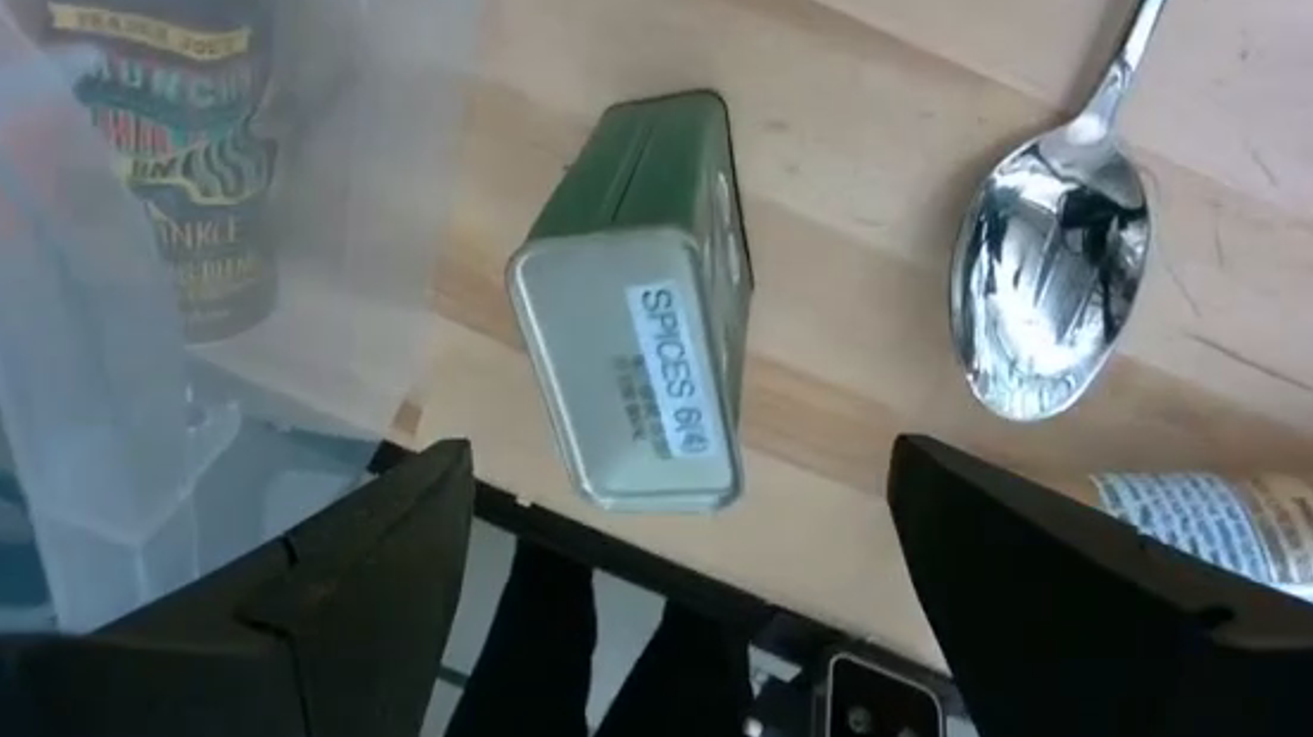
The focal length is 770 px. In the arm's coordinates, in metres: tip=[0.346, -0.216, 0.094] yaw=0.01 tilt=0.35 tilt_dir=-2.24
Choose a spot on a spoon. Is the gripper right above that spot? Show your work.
Spoon: pixel (1057, 276)
Going straight down, the gripper lands at: (706, 359)
Gap right in the picture ≈ 0.069 m
Gap up in the picture ≈ -0.007 m (measured in the arm's xy plane; from this camera angle, the point appears above the landing spot)
Picture right, in the arm's axes = (cos(yaw), sin(yaw)) = (cos(0.01), sin(0.01)) = (1.000, 0.010)
Picture up, in the arm's axes = (-sin(yaw), cos(yaw)) = (-0.010, 1.000)
Move = gap right * picture right + gap up * picture up = 0.069 * (1.000, 0.010) + (-0.007) * (-0.010, 1.000) = (0.069, -0.006) m
Target = tip + move = (0.346, -0.216) + (0.069, -0.006) = (0.415, -0.222) m
Length of the move = sqrt(0.069^2 + (-0.006)^2) = 0.069 m
Lined up (within 0.02 m)? 0.069 >= 0.02, so no
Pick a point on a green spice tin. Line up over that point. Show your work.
Green spice tin: pixel (641, 338)
Going straight down, the gripper lands at: (706, 359)
Gap right in the picture ≈ -0.011 m
Gap up in the picture ≈ 0.003 m
Picture right, in the arm's axes = (cos(yaw), sin(yaw)) = (cos(0.01), sin(0.01)) = (1.000, 0.010)
Picture up, in the arm's axes = (-sin(yaw), cos(yaw)) = (-0.010, 1.000)
Move = gap right * picture right + gap up * picture up = -0.011 * (1.000, 0.010) + 0.003 * (-0.010, 1.000) = (-0.011, 0.003) m
Target = tip + move = (0.346, -0.216) + (-0.011, 0.003) = (0.335, -0.213) m
Length of the move = sqrt((-0.011)^2 + 0.003^2) = 0.011 m
Lined up to begin with (within 0.02 m)? 0.011 < 0.02, so yes
